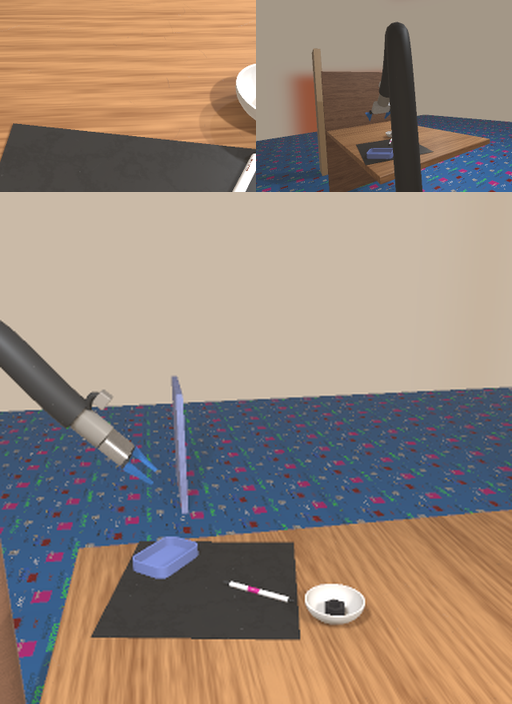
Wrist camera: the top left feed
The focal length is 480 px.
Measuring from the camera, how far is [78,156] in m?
0.440

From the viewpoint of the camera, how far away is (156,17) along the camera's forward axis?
0.654 meters

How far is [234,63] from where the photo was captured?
586 mm

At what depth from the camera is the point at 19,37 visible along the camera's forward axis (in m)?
0.587

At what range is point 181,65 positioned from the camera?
57.3 cm

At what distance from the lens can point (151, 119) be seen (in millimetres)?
494
